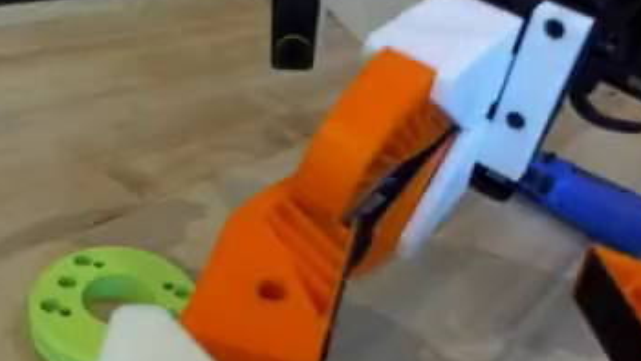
By my estimate, the spot at column 255, row 138 is 553 mm from the camera.
The direct distance between the spot at column 184, row 50 and the spot at column 215, row 206 works out to 253 mm.
The actual distance between the spot at column 255, row 138 and the spot at column 65, row 77 is close to 168 mm.
From where the picture was taken, the spot at column 151, row 349 is about 111 mm away.
In the depth comparison of the spot at column 555, row 228 and the spot at column 184, row 50, the closer one is the spot at column 555, row 228.
distance from the spot at column 151, row 349 to the spot at column 555, row 228 is roughly 503 mm
The camera depth at the spot at column 50, row 92 is 528 mm.
Of the spot at column 215, row 206 and the spot at column 65, row 77, the camera is farther from the spot at column 65, row 77.
